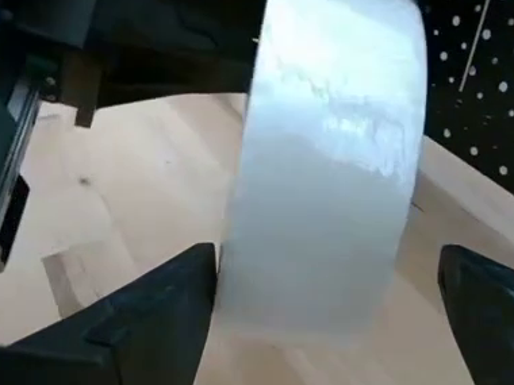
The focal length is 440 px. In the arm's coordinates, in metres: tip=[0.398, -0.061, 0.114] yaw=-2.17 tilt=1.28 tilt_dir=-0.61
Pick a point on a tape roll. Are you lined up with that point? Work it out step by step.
Tape roll: pixel (337, 92)
Spot straight below the gripper: (328, 257)
Error right in the image ≈ -0.002 m
Error up in the image ≈ 0.006 m
Image right, in the arm's axes = (cos(yaw), sin(yaw)) = (cos(-2.17), sin(-2.17)) = (-0.564, -0.826)
Image up, in the arm's axes = (-sin(yaw), cos(yaw)) = (0.826, -0.564)
Move = error right × image right + error up × image up = -0.002 × (-0.564, -0.826) + 0.006 × (0.826, -0.564) = (0.006, -0.002) m
Goal = tip + move = (0.398, -0.061) + (0.006, -0.002) = (0.404, -0.063) m
Distance to move = √(0.006² + (-0.002)²) = 0.006 m
Lined up (within 0.02 m)? 0.006 < 0.02, so yes
